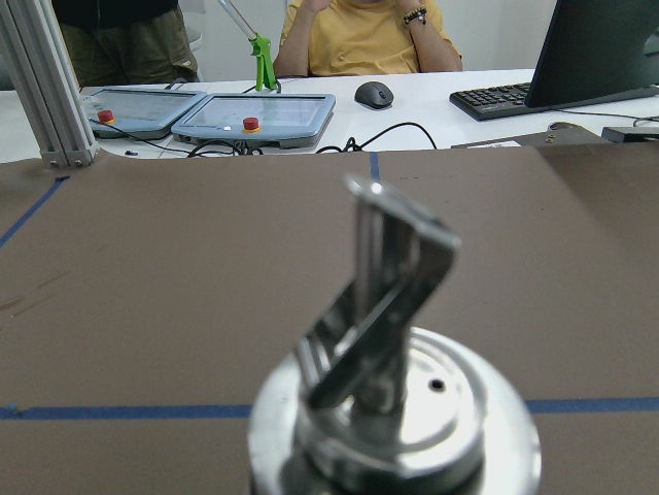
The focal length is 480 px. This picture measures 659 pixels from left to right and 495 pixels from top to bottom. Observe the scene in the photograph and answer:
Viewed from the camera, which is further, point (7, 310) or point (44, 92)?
point (44, 92)

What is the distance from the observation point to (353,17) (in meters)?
1.398

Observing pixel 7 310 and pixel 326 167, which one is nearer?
pixel 7 310

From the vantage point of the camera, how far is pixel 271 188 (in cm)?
57.0

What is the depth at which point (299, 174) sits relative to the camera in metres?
0.597

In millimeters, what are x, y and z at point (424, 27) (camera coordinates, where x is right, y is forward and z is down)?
(267, 1352, -621)

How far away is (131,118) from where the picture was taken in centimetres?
99.5

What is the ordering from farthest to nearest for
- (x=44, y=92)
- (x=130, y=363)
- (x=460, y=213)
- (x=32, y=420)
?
(x=44, y=92) > (x=460, y=213) > (x=130, y=363) > (x=32, y=420)

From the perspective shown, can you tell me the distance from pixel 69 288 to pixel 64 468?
0.616 ft

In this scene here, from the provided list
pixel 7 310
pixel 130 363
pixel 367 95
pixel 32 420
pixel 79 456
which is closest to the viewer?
pixel 79 456

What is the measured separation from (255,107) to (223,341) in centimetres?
74.1

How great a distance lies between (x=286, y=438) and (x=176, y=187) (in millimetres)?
442

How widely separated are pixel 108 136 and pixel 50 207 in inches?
18.79

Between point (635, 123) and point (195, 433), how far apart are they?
98.5 cm

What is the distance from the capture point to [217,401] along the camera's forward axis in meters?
0.328

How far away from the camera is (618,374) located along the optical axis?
331mm

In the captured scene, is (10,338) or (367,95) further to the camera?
(367,95)

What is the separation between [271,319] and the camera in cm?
39.1

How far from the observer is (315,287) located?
1.382 ft

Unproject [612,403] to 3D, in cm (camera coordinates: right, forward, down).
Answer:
(18.6, 31.3, 10.4)

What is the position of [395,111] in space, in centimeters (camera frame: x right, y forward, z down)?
(14.2, 103.7, -29.2)

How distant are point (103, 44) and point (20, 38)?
1109 mm

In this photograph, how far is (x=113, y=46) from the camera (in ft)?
4.939
